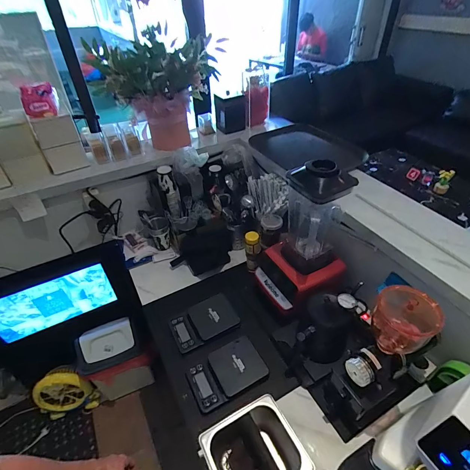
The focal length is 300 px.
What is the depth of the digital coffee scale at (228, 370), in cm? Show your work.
Edges: (193, 394), (258, 353)
True span ≈ 20.3 cm
Span in the image = sqrt((258 - 193)^2 + (394 - 353)^2) = 77 px
Distance = focal length * true span / span in the image = 300 * 20.3 / 77 = 79.1 cm
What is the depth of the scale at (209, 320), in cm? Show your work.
Edges: (174, 338), (232, 307)
True span ≈ 20.2 cm
Span in the image = sqrt((232 - 174)^2 + (338 - 307)^2) = 66 px
Distance = focal length * true span / span in the image = 300 * 20.2 / 66 = 91.8 cm
